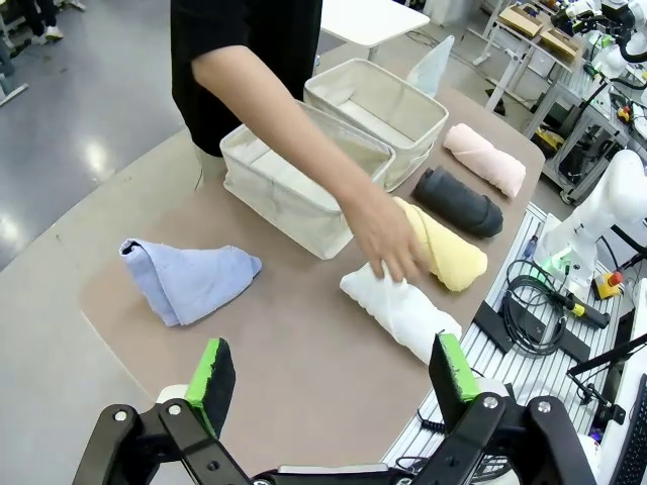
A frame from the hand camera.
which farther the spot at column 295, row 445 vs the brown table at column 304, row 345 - The brown table at column 304, row 345
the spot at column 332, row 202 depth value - 0.755 m
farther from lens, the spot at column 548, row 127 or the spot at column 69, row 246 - The spot at column 548, row 127
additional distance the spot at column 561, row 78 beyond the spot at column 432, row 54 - 0.699 m
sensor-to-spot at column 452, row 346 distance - 0.126 m
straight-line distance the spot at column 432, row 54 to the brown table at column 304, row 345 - 0.846 m
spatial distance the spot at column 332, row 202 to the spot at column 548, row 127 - 2.554 m
